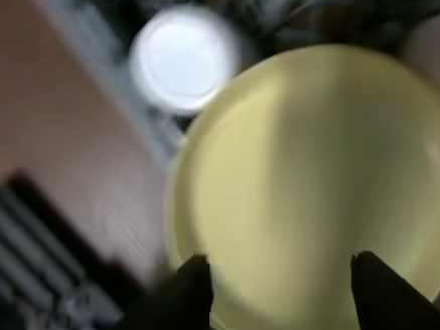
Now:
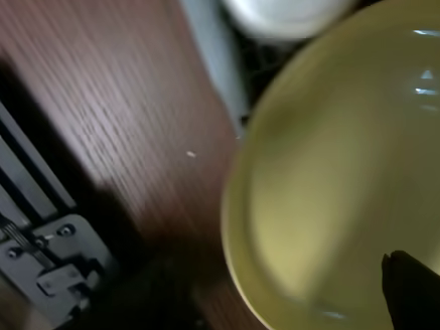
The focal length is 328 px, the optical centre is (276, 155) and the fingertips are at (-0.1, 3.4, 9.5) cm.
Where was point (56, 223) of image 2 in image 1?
[75, 295]
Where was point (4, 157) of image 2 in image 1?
[29, 247]
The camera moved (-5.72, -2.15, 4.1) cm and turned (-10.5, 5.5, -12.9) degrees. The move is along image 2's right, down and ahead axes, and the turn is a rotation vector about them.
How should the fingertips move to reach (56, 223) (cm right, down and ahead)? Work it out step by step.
In image 1: (75, 295)
Lens distortion: small
With the camera's turn undone = (75, 295) rotated by (10.5, -5.5, 12.9) degrees = (19, 184)
Shift in y = 184 - 223 = -39 px
Pixels from centre = 184 - 155 = 29 px
Depth = (focal length · move down - pixels from centre · move ahead) / shift = (328 · (-2.15) - 29 · 4.1) / (-39) = (-705.2 - 118.9) / (-39) = -824.1 / (-39) = 21.1 cm
Right of the camera ≈ -14.3 cm
Down from the camera ≈ 4.5 cm
From the fingertips = (right, down, depth) - fingertips = (-14.3, 4.5, 21.1) - (-0.1, 3.4, 9.5) = (-14.2, 1.1, 11.6) cm
Between the fingers? no
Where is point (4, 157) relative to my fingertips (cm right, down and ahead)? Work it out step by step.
In image 1: (29, 247)
Lens distortion: small
With the camera's turn undone = (29, 247) rotated by (10.5, -5.5, 12.9) degrees = (-27, 126)
Shift in x = -27 - 4 = -31 px
Pixels from centre = -27 - 276 = -303 px
Depth = (focal length · move right - pixels from centre · move ahead) / shift = (328 · (-5.72) - (-303) · 4.1) / (-31) = (-1876.16 - (-1242.3)) / (-31) = -633.86 / (-31) = 20.4 cm
Right of the camera ≈ -17.1 cm
Down from the camera ≈ 0.1 cm
From the fingertips = (right, down, depth) - fingertips = (-17.1, 0.1, 20.4) - (-0.1, 3.4, 9.5) = (-17.0, -3.3, 10.9) cm
Between the fingers? no
